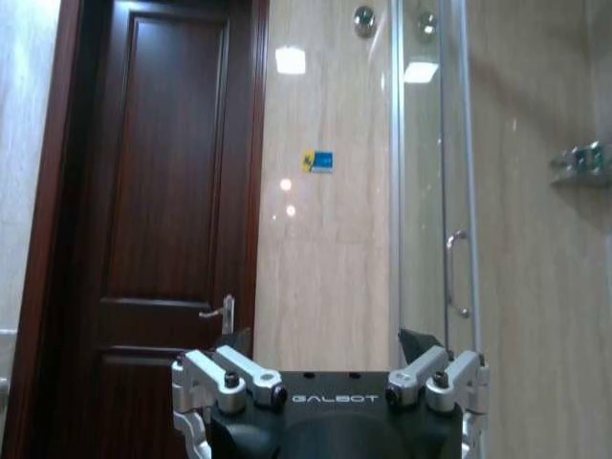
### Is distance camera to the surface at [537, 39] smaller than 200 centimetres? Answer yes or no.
yes

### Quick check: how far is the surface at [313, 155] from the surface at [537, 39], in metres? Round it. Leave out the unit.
1.04

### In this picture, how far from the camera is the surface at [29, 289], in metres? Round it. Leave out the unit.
1.08

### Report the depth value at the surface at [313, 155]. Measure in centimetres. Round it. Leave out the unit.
122

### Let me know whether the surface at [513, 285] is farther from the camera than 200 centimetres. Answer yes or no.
no

